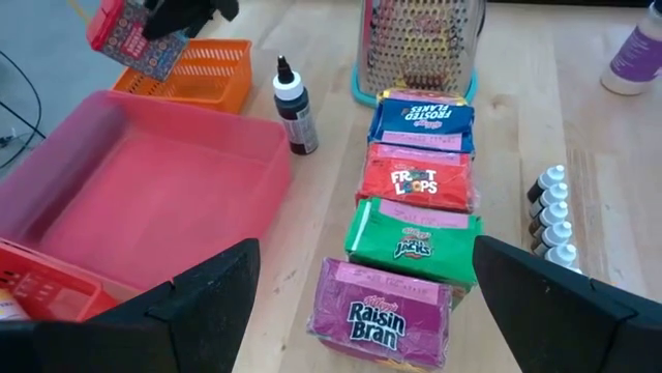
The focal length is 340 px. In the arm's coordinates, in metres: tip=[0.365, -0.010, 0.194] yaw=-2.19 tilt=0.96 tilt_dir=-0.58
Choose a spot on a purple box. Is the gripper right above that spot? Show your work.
Purple box: at (380, 323)
Spot straight below the gripper: (363, 312)
Error right in the picture ≈ 0.008 m
Error up in the picture ≈ -0.006 m
Picture right, in the arm's axes = (cos(yaw), sin(yaw)) = (cos(-2.19), sin(-2.19)) = (-0.580, -0.814)
Picture up, in the arm's axes = (-sin(yaw), cos(yaw)) = (0.814, -0.580)
Move = error right · picture right + error up · picture up = 0.008 · (-0.580, -0.814) + (-0.006) · (0.814, -0.580) = (-0.010, -0.003) m
Target = tip + move = (0.365, -0.010) + (-0.010, -0.003) = (0.355, -0.013) m
Distance to move = √((-0.010)² + (-0.003)²) = 0.010 m
Lined up (within 0.02 m)? 0.010 < 0.02, so yes
